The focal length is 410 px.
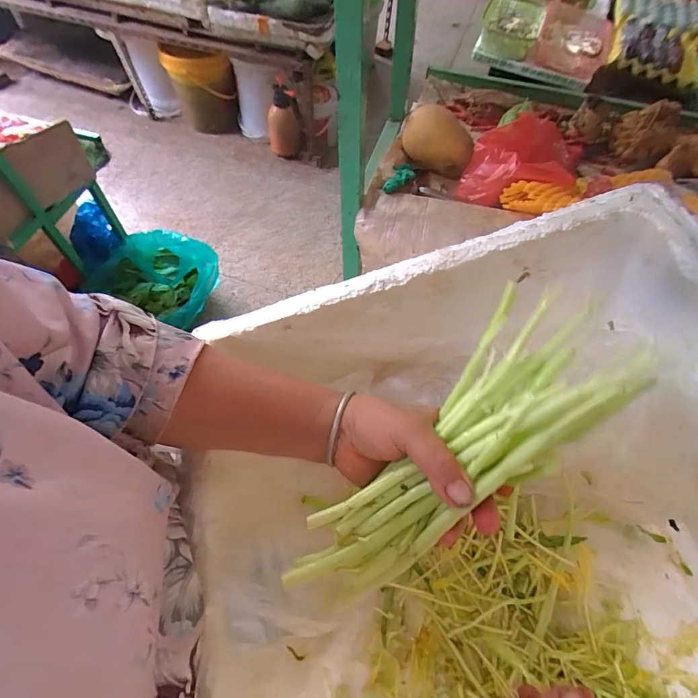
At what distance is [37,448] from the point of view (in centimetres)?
18.5

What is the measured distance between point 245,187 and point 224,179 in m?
0.115

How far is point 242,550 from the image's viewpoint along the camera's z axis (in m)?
0.304

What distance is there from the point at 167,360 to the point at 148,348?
0.053ft

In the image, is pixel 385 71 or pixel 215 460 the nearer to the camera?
pixel 215 460

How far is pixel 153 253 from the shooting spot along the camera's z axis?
1365mm

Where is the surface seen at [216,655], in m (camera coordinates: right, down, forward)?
(-0.086, 0.199, 0.264)

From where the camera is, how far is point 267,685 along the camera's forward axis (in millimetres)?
291

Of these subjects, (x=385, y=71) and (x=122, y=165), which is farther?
(x=385, y=71)

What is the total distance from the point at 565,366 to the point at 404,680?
352mm

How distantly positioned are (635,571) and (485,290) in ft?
0.953

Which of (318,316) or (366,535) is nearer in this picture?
(366,535)

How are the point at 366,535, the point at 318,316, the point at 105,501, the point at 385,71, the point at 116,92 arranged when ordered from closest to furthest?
1. the point at 105,501
2. the point at 366,535
3. the point at 318,316
4. the point at 116,92
5. the point at 385,71

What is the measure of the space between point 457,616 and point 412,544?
0.654 ft

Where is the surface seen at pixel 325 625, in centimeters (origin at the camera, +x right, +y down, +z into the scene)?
(-1.7, 20.7, 30.5)

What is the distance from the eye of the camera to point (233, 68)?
1.628m

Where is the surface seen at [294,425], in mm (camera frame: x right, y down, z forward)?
(-40, 56, 298)

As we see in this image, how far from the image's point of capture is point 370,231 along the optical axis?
51.9 cm

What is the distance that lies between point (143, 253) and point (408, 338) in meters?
1.235

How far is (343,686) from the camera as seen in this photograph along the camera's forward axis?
40.8 centimetres

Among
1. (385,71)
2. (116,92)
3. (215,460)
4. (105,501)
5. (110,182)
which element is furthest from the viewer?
(385,71)

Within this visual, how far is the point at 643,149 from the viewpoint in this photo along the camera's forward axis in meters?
0.633

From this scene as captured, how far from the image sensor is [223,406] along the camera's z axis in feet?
0.991
